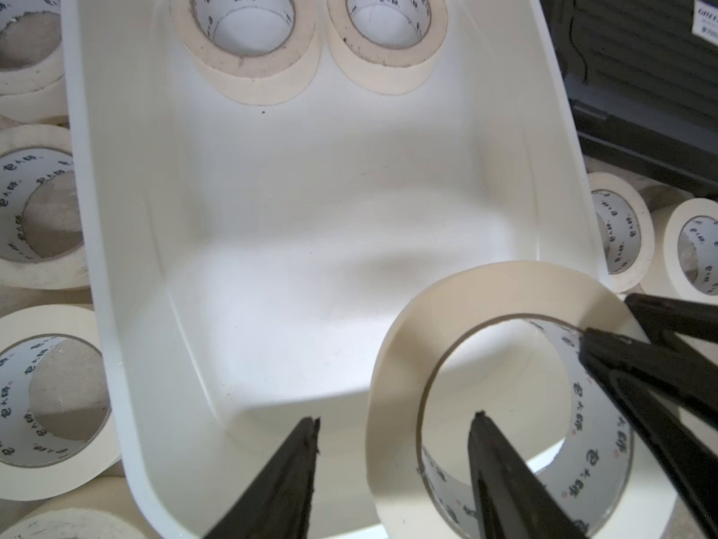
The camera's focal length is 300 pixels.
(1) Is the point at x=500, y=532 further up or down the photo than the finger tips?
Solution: Down.
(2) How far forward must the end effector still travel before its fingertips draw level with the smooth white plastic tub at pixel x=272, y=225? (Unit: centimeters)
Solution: 19.5 centimeters.
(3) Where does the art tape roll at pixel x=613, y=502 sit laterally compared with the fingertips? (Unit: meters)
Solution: 0.074 meters right.
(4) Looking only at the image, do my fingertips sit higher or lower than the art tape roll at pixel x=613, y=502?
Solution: Higher.
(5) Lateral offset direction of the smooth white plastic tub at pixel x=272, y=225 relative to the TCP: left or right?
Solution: Left.
